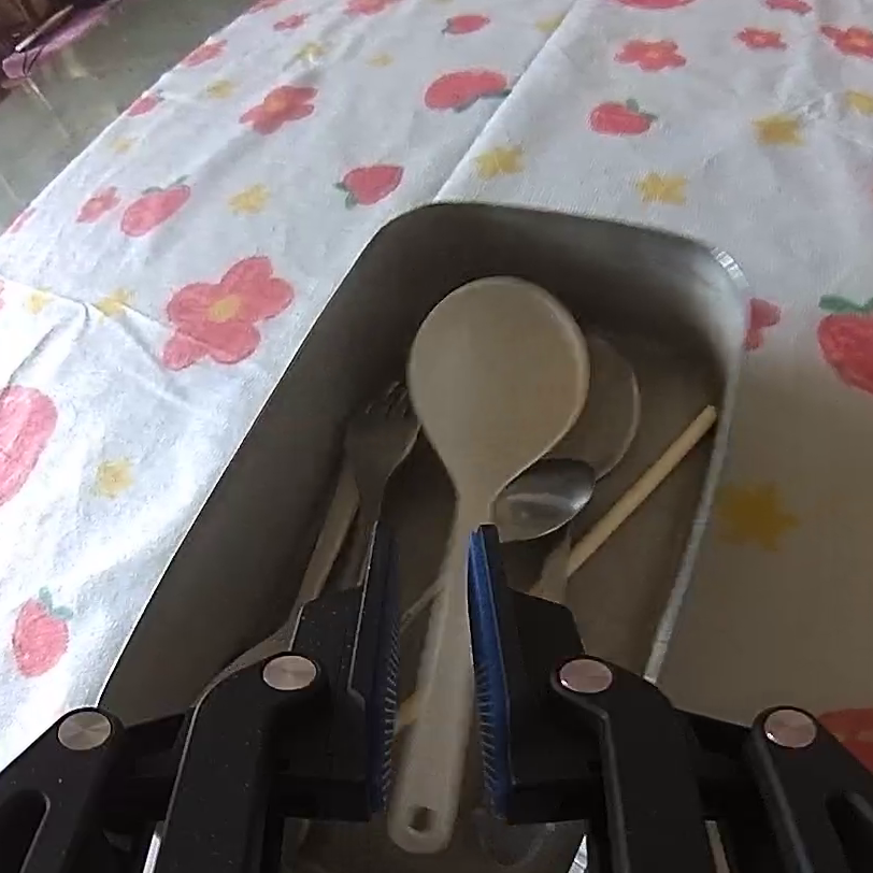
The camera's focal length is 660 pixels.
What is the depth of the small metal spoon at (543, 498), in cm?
21.0
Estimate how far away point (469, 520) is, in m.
0.189
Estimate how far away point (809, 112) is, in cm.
29.5
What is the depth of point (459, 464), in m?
0.195
